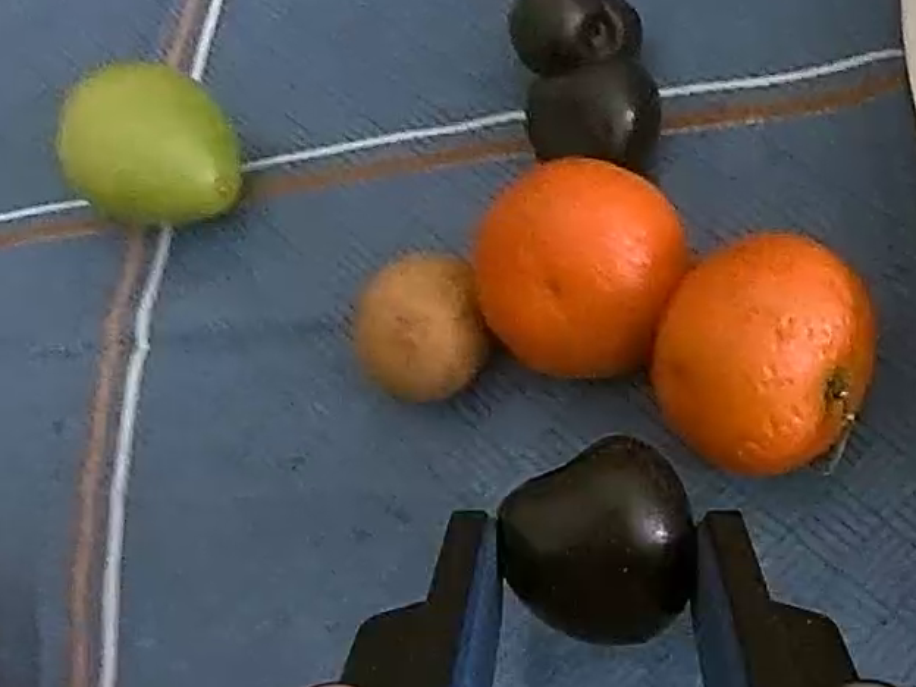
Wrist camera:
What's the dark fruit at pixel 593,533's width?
0.026 meters
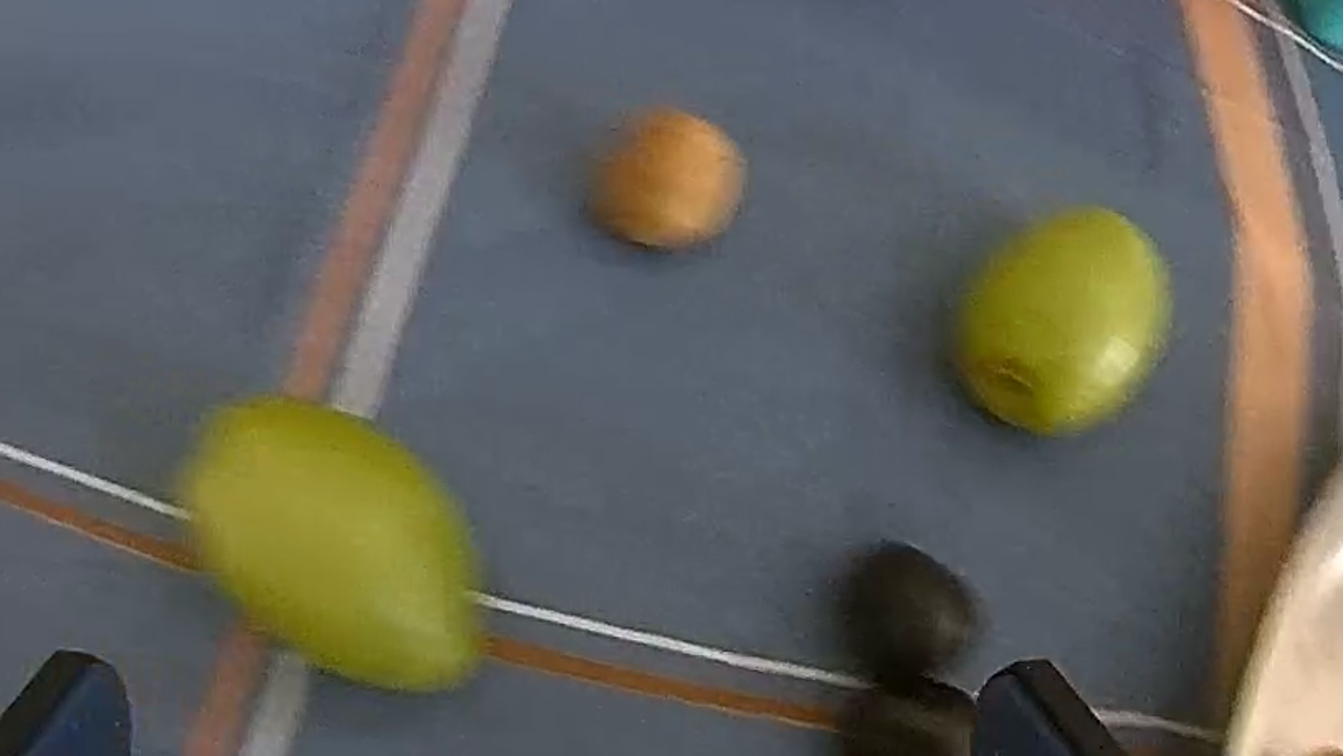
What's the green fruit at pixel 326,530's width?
0.034 meters
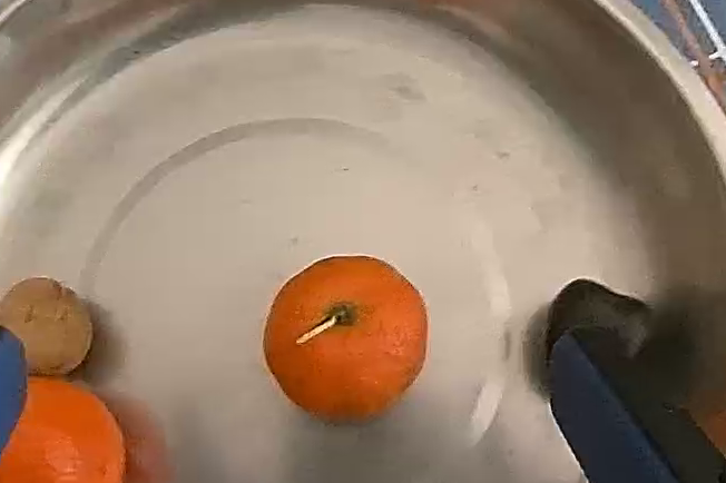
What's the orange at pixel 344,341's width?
0.034 meters
